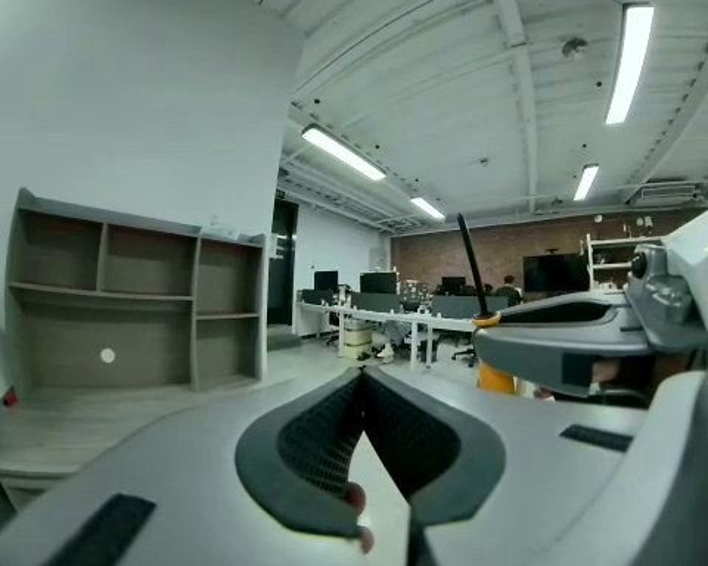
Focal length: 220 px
### How far does the camera sit from pixel column 328, row 168 in m?
3.1

### Report the depth value at pixel column 434, row 99. Answer in m.
1.7

### In terms of depth, which comes first from the camera: pixel column 474, row 364 or pixel column 396, row 62?
pixel column 396, row 62

### Along the viewing direction, how far away is pixel column 337, row 255 in m?
4.9

### what is distance of pixel column 362, row 385 to the camera
Answer in m.
0.1

